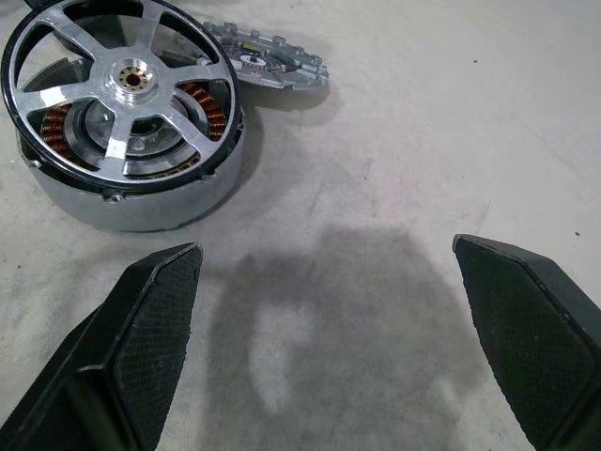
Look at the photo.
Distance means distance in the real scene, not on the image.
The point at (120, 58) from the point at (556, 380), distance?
Roughly 15.8 centimeters
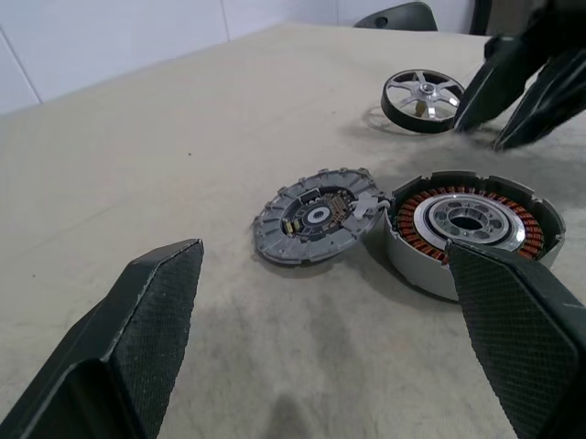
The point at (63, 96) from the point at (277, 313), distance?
Roughly 59.6 centimeters
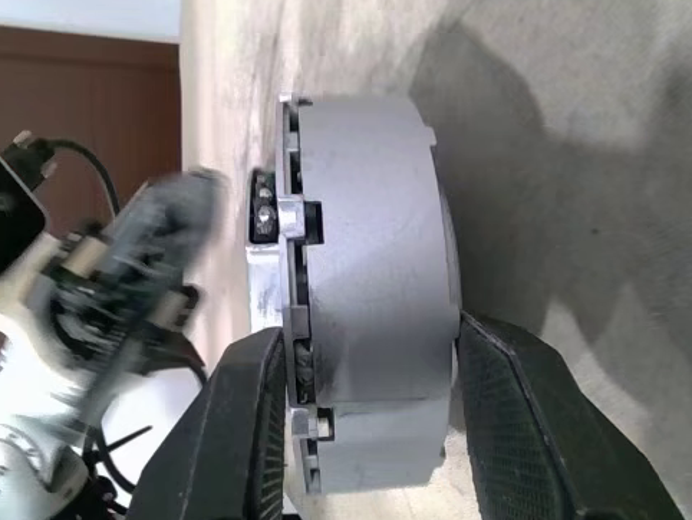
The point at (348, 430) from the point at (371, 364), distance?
Roughly 1.5 centimeters
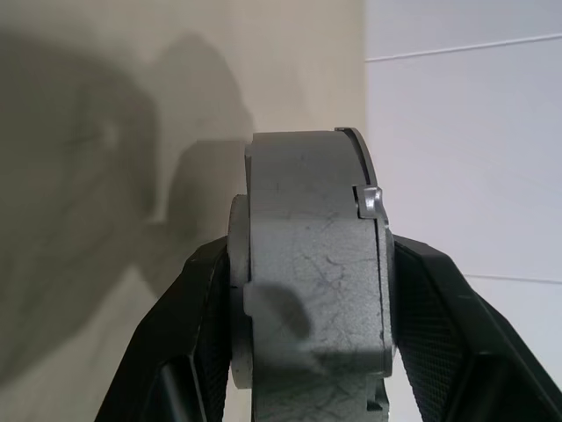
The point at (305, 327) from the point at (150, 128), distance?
Roughly 8.9 centimeters
